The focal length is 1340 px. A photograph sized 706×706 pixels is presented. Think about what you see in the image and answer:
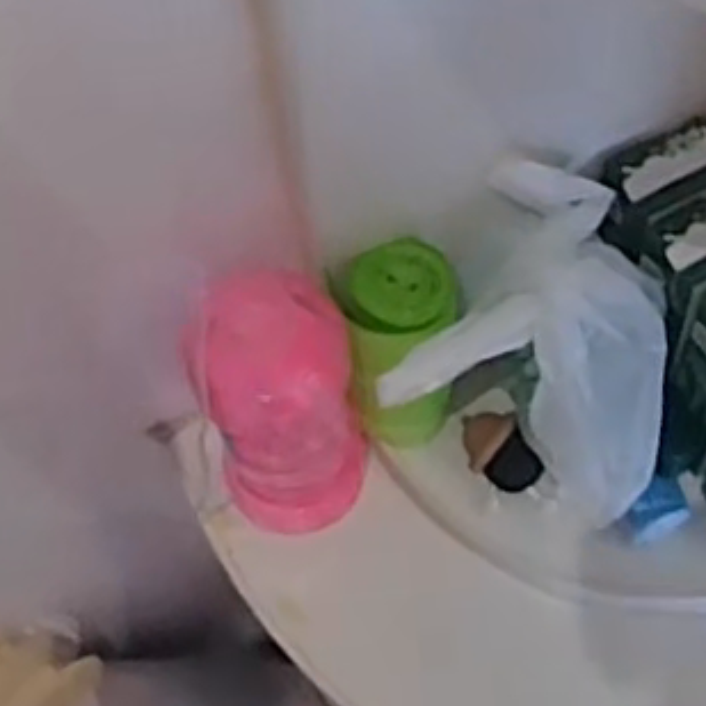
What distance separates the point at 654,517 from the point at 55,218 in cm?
32.0

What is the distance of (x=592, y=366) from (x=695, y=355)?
0.060m

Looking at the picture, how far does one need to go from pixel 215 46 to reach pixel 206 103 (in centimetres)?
3.3

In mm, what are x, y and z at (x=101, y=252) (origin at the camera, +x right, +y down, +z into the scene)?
(-108, -44, 585)

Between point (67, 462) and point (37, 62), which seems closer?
point (37, 62)

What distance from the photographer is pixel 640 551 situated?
66.6cm

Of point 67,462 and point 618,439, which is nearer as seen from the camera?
point 618,439

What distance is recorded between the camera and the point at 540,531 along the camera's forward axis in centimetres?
67.6

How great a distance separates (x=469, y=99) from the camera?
0.551m

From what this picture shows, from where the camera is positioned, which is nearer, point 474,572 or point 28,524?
point 474,572

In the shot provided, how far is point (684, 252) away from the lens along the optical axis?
0.598 metres

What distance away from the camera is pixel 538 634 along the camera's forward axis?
671 mm

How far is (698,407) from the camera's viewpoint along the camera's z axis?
644mm

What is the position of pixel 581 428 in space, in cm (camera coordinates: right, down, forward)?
(10.4, 3.4, 61.1)

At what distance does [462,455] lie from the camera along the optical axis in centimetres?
68.5

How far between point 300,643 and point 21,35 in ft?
1.149

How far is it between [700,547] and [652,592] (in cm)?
3.3

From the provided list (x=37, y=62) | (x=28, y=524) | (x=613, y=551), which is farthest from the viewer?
(x=28, y=524)

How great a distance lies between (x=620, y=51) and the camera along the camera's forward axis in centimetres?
55.3

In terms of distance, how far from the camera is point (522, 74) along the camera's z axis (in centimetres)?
54.7

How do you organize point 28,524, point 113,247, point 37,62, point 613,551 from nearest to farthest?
point 37,62
point 113,247
point 613,551
point 28,524

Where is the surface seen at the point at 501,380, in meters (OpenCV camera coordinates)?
(0.078, 0.014, 0.702)

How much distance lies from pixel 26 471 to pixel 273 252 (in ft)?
0.660
